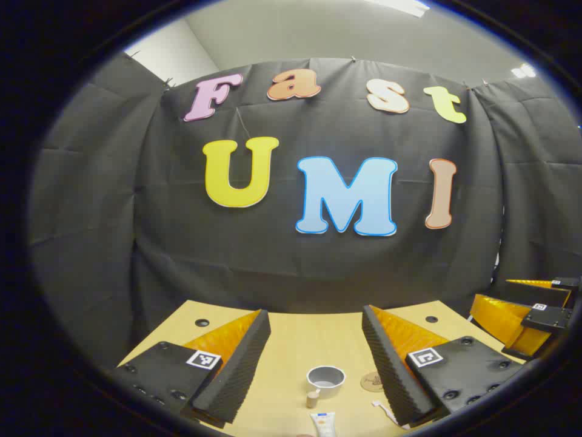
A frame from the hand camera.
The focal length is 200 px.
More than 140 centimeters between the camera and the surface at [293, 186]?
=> no
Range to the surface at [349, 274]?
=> 72.5 centimeters
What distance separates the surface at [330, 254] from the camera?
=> 73.4 centimeters
